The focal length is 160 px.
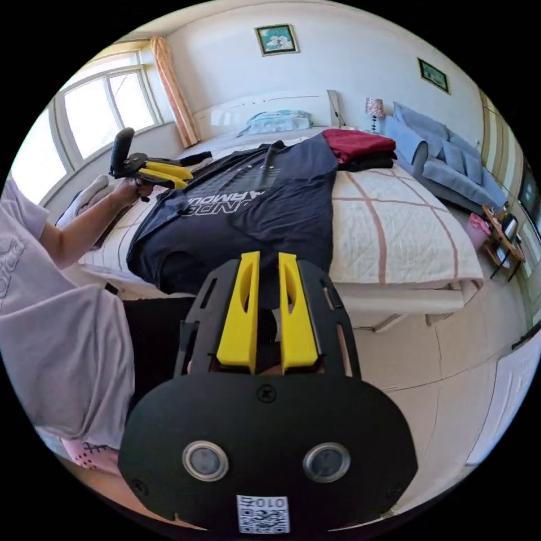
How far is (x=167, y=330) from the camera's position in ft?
0.943

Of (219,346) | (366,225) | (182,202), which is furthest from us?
(182,202)

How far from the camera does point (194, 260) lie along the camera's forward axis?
0.330m

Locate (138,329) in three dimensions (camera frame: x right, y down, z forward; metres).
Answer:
(-0.287, 0.119, 0.264)

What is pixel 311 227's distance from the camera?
275mm

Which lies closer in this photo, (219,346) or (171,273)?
(219,346)

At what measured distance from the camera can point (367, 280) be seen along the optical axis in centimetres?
25.5

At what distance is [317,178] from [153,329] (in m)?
0.526

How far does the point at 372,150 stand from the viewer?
0.378 meters

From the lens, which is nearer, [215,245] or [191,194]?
[215,245]

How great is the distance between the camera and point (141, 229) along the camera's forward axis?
0.411 m

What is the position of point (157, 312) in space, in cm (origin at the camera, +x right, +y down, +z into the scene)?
(-25.8, 8.7, 30.7)

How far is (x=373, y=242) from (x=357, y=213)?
74 mm

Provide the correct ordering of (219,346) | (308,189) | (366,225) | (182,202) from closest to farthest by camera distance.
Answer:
(219,346) < (366,225) < (308,189) < (182,202)

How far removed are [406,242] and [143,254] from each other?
0.650 metres

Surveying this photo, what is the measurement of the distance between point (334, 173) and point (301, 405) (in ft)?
1.575

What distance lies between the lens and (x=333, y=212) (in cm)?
28.9

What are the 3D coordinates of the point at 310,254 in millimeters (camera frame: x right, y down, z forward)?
(71, -35, 262)

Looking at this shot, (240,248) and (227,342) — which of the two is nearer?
(227,342)

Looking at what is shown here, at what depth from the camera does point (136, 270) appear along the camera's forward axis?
1.288 feet

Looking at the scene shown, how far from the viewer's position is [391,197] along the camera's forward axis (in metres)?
0.298

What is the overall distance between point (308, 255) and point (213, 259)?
19.0 cm

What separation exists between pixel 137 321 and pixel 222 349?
36.0cm
